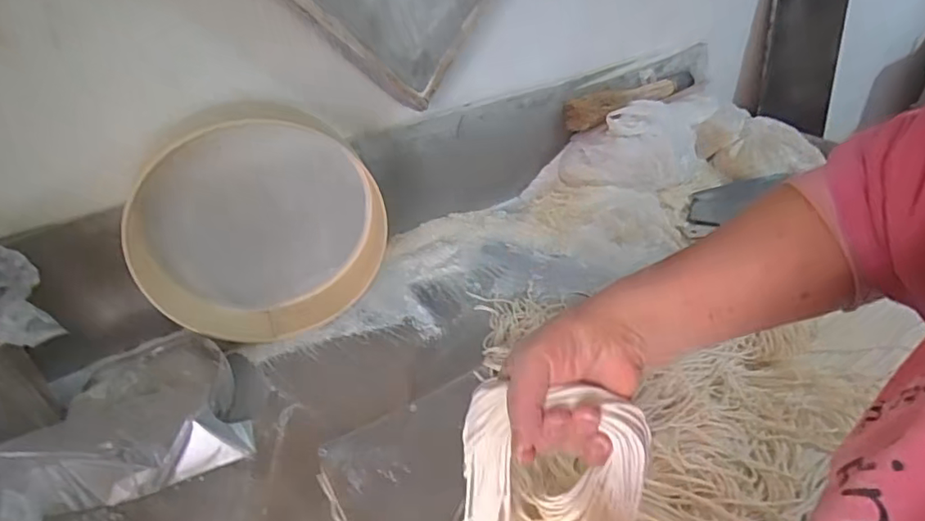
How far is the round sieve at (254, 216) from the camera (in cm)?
73.0
